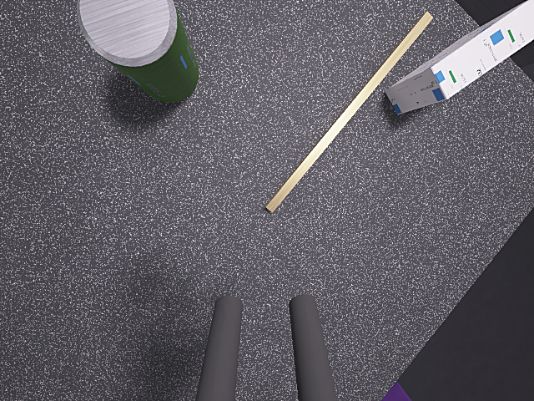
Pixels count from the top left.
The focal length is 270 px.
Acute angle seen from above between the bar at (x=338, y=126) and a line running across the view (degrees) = 50
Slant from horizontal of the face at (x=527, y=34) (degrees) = 0
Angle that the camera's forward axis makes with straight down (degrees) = 10
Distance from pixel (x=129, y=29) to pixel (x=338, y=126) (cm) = 22.7
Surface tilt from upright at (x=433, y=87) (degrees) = 0
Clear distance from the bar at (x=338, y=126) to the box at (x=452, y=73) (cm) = 1.3
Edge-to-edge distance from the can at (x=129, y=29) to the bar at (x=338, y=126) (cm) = 14.7
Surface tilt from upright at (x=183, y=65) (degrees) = 0
